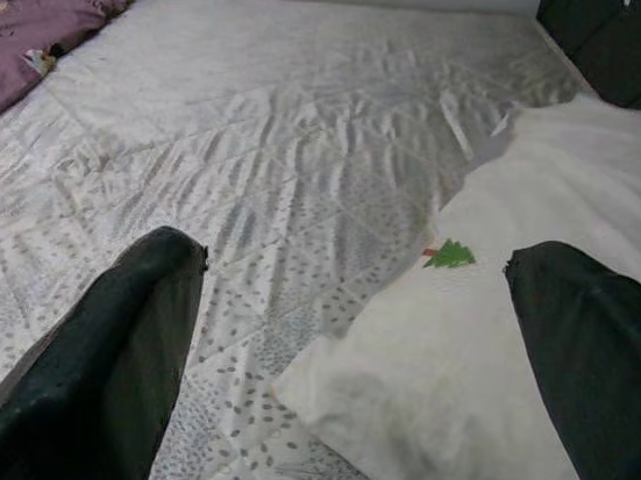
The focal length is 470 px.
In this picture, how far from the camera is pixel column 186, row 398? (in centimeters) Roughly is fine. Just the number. 44
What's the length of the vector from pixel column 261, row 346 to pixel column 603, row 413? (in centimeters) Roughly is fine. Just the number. 43
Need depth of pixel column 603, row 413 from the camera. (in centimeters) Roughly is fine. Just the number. 7
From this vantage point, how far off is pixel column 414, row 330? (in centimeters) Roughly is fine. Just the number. 37
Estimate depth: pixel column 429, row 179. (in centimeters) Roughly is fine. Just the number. 72
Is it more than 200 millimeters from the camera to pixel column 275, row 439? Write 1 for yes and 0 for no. 1
